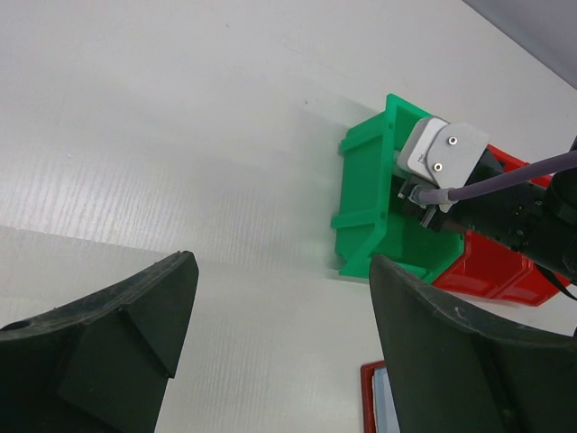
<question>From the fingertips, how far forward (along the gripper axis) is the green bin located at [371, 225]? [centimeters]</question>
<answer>11.8cm</answer>
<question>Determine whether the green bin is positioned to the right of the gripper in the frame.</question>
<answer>yes</answer>
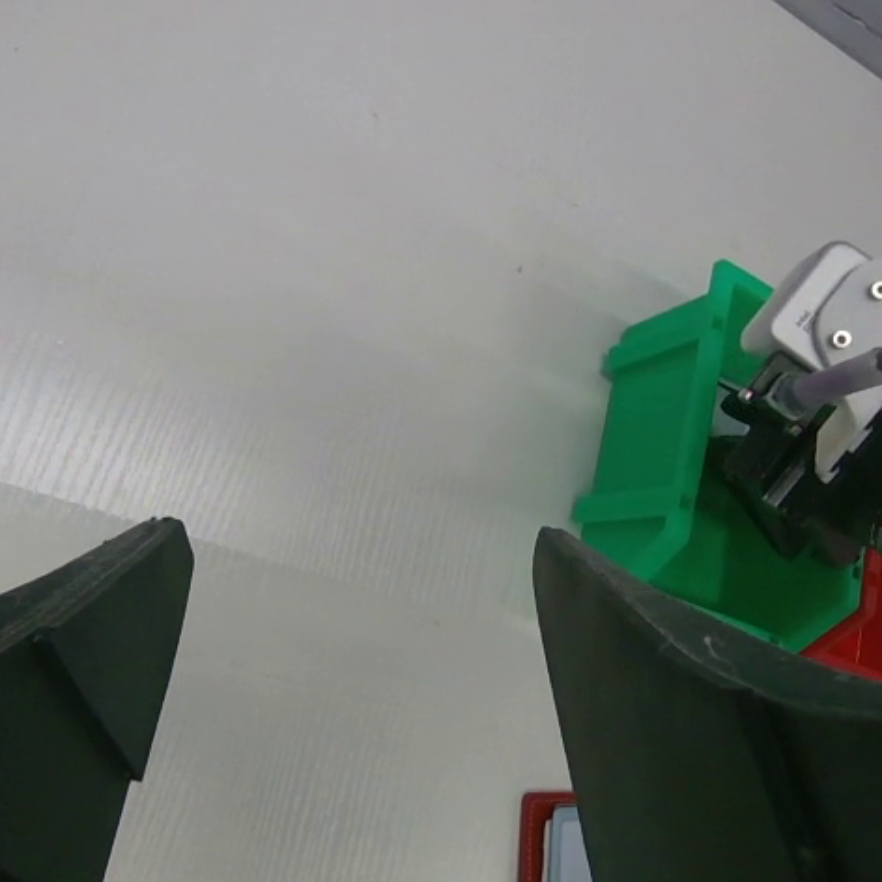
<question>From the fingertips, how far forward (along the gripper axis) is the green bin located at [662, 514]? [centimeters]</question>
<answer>10.2cm</answer>
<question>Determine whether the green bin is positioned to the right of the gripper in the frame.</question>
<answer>yes</answer>
